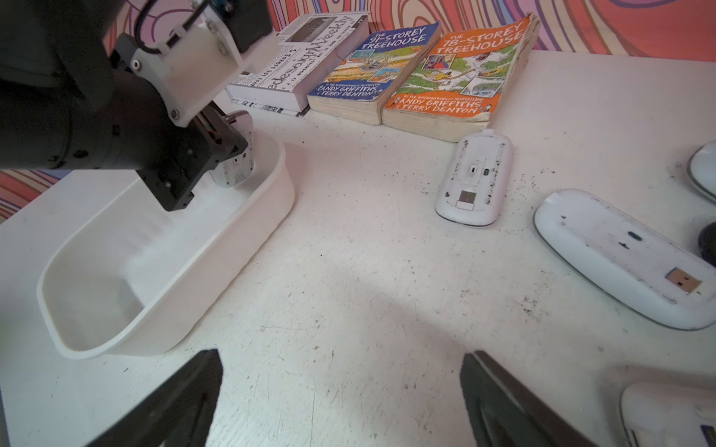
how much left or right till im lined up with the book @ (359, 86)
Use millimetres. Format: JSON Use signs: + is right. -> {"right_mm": 16}
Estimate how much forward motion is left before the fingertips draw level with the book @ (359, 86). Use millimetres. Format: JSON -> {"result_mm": 349}
